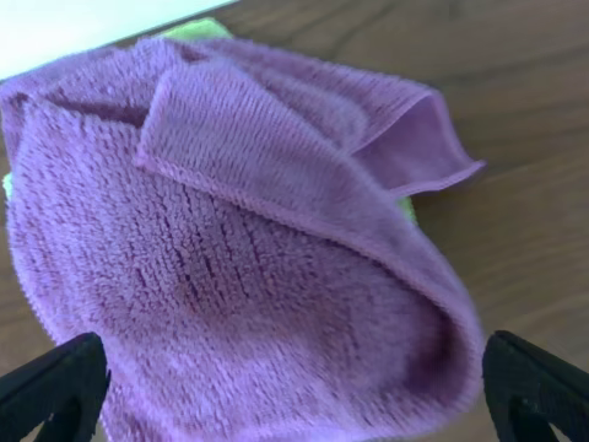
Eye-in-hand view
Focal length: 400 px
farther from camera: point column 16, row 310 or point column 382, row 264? point column 16, row 310
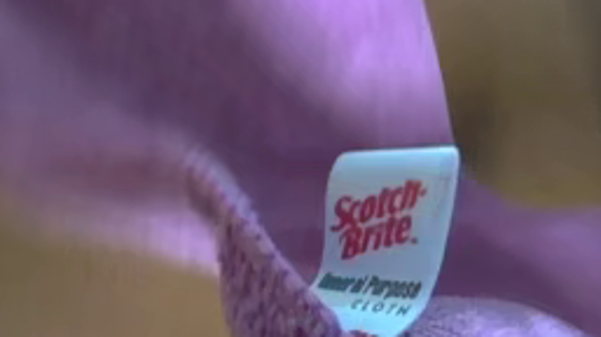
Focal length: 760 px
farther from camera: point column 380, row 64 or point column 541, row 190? point column 541, row 190
